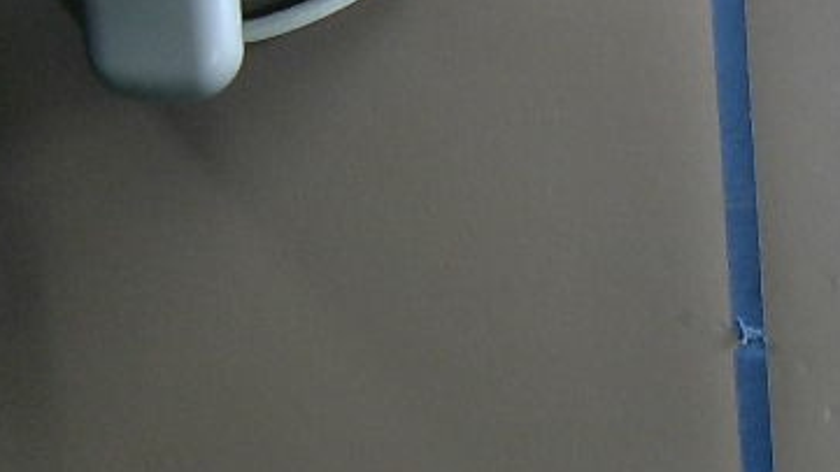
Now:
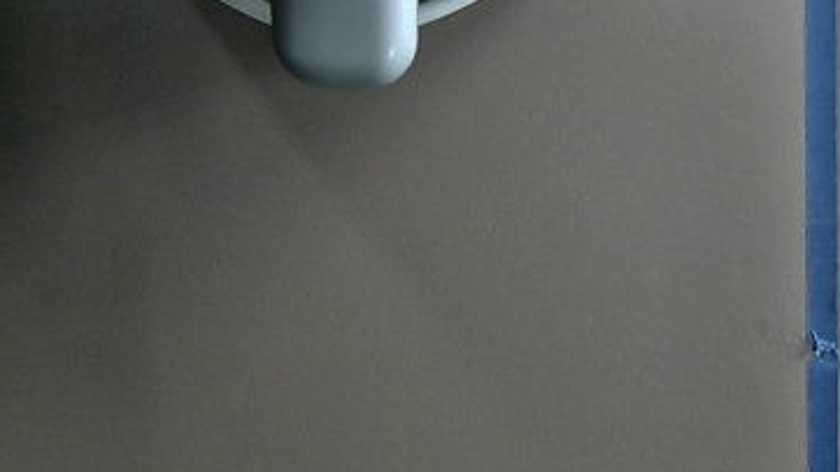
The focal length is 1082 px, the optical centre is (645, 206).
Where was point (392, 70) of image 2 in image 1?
[215, 79]
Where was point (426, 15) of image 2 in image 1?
[313, 12]
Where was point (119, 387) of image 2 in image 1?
[26, 414]
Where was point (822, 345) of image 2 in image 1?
[748, 332]
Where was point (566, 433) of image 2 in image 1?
[489, 438]
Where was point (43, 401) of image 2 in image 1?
out of view
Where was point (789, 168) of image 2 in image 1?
[705, 152]
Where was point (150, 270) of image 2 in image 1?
[49, 293]
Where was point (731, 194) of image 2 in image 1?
[646, 182]
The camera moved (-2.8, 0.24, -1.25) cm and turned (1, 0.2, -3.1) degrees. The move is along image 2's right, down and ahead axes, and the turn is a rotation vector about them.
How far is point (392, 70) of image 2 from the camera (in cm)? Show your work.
Match in image 1: (215, 79)
Lens distortion: small
Corrected for the turn = (215, 79) rotated by (-1, -0.2, 3.1) degrees = (219, 75)
Shift in x = 219 - 392 = -173 px
Pixels from centre = 219 - 645 = -426 px
Depth = (focal length · move right - pixels from centre · move ahead) / shift = (1082 · (-2.8) - (-426) · (-1.25)) / (-173) = (-3029.6 - 532.5) / (-173) = -3562.1 / (-173) = 20.6 cm
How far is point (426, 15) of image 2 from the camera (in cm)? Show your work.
Match in image 1: (313, 12)
Lens distortion: small
Corrected for the turn = (313, 12) rotated by (-1, -0.2, 3.1) degrees = (320, 14)
Shift in x = 320 - 426 = -106 px
Pixels from centre = 320 - 645 = -325 px
Depth = (focal length · move right - pixels from centre · move ahead) / shift = (1082 · (-2.8) - (-325) · (-1.25)) / (-106) = (-3029.6 - 406.25) / (-106) = -3435.85 / (-106) = 32.4 cm
